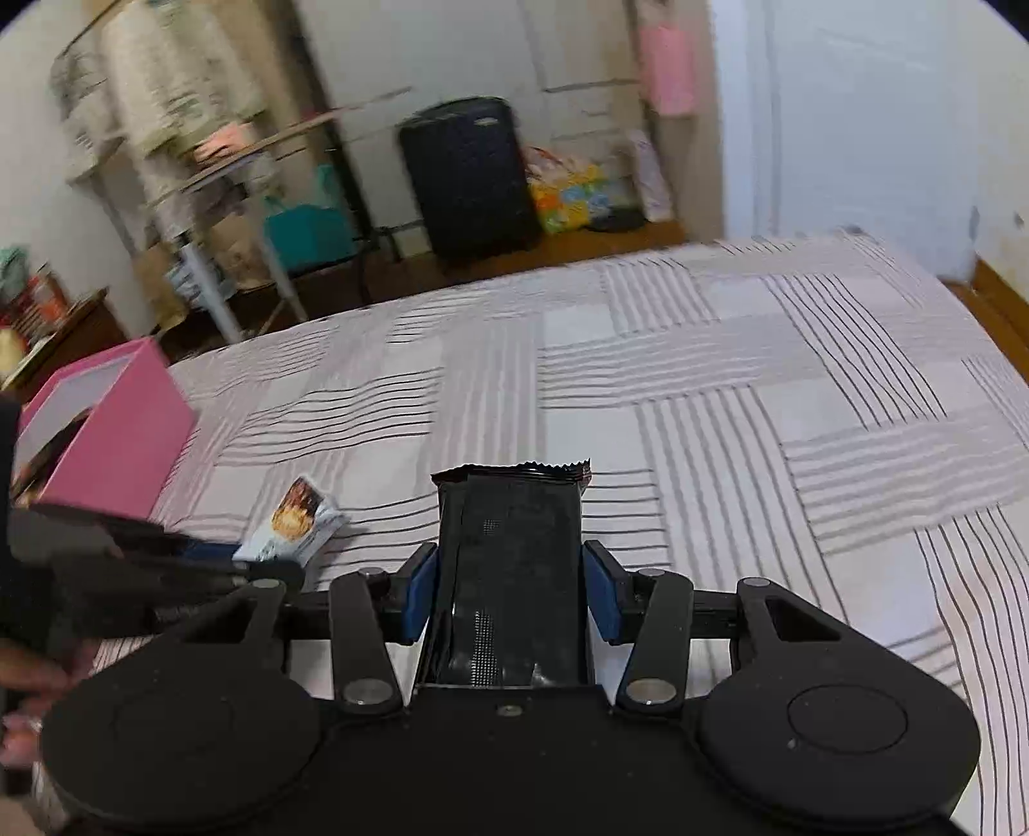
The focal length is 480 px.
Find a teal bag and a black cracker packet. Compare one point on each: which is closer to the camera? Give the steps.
Teal bag: at (309, 236), depth ≈ 124.3 cm
Black cracker packet: at (505, 625), depth ≈ 11.2 cm
Depths: 11.2 < 124.3
Closer to the camera: black cracker packet
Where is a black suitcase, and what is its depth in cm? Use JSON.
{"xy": [466, 170], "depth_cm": 127.7}
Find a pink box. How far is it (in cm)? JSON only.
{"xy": [119, 460], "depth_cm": 30.9}
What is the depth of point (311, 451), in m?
0.33
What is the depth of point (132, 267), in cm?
137.5
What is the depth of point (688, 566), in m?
0.20
